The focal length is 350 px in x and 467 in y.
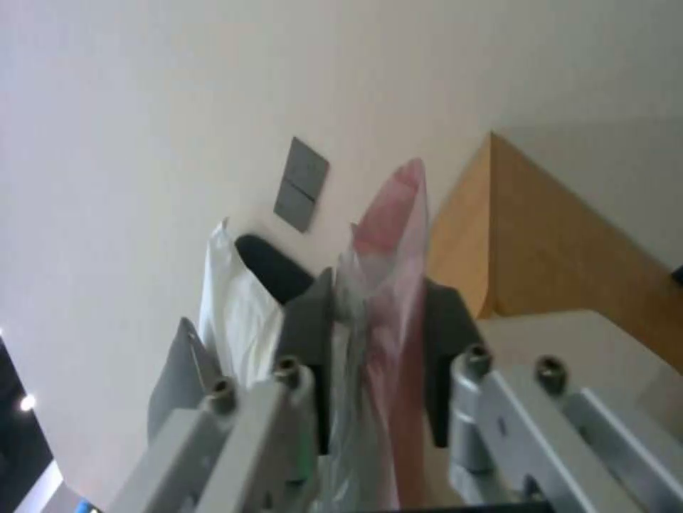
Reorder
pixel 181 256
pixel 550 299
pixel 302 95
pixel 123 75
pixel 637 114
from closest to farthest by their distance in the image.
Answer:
pixel 550 299 < pixel 637 114 < pixel 302 95 < pixel 123 75 < pixel 181 256

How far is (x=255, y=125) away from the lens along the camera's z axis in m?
0.775

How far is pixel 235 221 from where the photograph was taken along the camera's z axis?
93.6 cm

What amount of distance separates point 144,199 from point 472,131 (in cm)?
90.5

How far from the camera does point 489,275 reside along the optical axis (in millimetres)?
386

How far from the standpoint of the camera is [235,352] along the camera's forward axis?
82.5cm

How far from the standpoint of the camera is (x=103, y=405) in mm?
1750

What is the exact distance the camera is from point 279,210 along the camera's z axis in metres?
0.862

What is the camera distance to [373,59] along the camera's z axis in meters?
0.627

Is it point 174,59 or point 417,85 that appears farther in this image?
point 174,59

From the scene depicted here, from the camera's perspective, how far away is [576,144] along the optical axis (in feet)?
1.906

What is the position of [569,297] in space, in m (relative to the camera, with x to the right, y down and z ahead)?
(0.285, 0.035, 0.432)

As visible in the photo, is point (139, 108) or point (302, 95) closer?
point (302, 95)

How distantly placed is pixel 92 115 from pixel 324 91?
68.3cm

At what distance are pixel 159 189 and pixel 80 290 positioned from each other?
766 mm

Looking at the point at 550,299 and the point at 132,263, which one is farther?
the point at 132,263

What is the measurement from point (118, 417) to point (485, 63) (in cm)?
199.8

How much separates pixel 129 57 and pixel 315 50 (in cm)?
47.5

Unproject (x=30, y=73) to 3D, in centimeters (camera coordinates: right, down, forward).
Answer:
(-83.9, -37.6, 92.3)

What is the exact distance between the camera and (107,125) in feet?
3.024

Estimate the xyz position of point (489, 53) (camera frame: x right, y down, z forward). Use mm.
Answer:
(241, -252, 561)

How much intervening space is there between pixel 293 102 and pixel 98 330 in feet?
4.418

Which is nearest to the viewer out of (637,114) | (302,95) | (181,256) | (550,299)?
(550,299)
